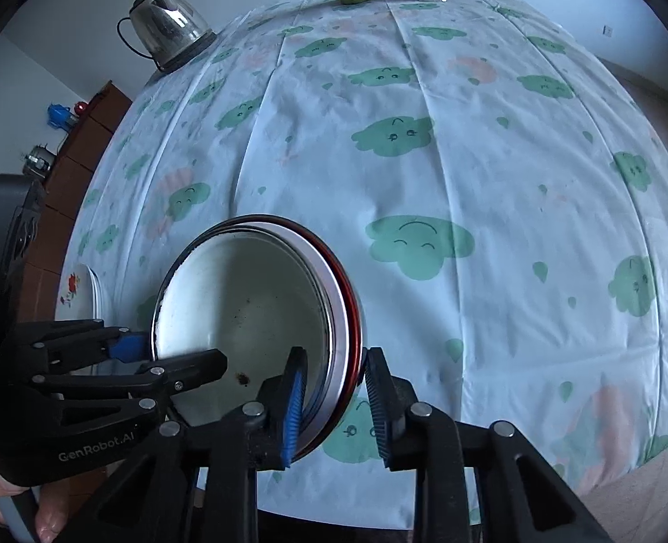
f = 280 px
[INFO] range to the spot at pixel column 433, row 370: 6 in.
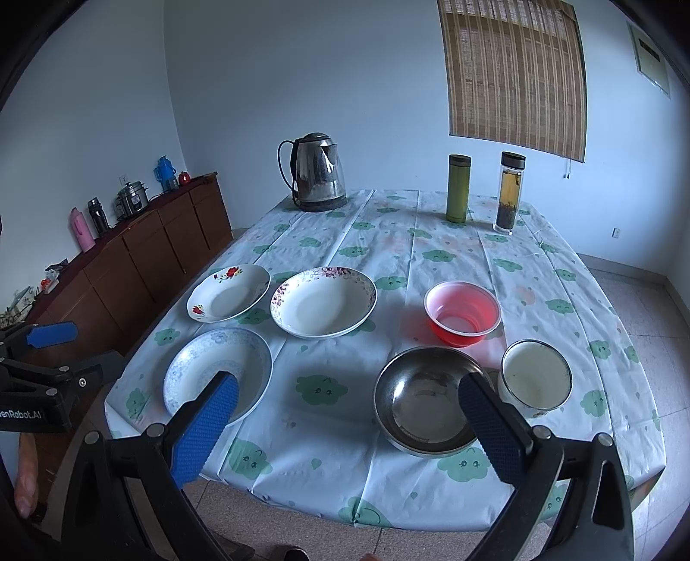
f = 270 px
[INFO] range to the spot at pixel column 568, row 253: 20 in.
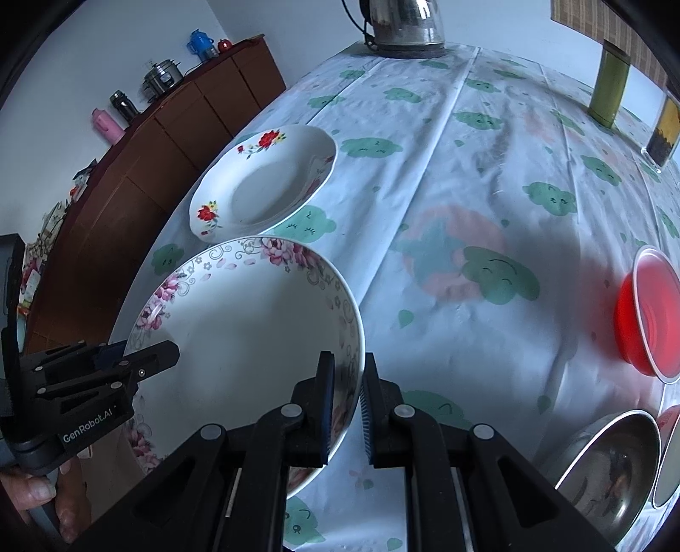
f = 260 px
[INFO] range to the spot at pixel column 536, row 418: 5 in.
